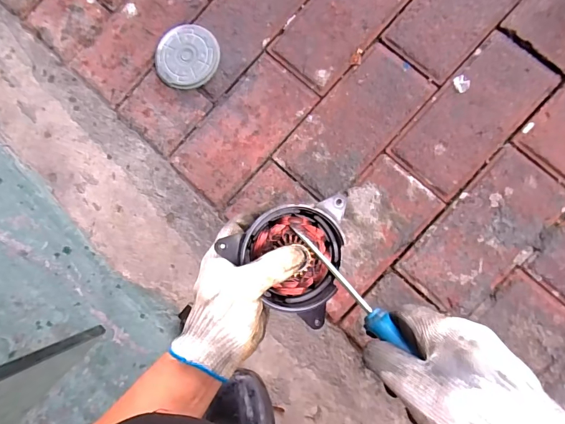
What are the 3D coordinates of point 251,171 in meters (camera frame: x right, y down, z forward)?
(-0.048, -0.061, 0.563)

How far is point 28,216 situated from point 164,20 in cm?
37.4

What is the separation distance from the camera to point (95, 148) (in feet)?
1.91

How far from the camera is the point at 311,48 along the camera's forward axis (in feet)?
1.86

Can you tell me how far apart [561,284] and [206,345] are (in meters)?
0.48

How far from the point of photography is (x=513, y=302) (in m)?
0.53

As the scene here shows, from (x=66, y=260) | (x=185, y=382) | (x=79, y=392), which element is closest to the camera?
(x=185, y=382)

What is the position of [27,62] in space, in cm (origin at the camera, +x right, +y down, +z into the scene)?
(-43.1, -25.2, 61.0)

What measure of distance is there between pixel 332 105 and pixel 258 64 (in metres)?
0.13

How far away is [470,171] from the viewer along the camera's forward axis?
542 mm

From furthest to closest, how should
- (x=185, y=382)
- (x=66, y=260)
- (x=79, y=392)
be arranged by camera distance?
(x=66, y=260), (x=79, y=392), (x=185, y=382)

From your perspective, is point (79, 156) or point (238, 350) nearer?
point (238, 350)

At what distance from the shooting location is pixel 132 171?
0.57 metres

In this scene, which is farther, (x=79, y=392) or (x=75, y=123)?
(x=75, y=123)

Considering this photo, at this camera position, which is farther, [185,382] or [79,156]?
[79,156]

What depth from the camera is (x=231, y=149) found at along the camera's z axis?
1.857ft

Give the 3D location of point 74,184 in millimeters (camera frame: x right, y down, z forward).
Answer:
(-329, -43, 576)

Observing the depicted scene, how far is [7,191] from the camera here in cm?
56.3

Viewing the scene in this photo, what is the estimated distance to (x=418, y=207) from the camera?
539 millimetres

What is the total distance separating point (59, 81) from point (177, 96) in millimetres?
211

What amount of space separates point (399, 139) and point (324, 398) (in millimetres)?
375

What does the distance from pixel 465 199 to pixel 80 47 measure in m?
0.64

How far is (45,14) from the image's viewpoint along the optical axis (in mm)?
622
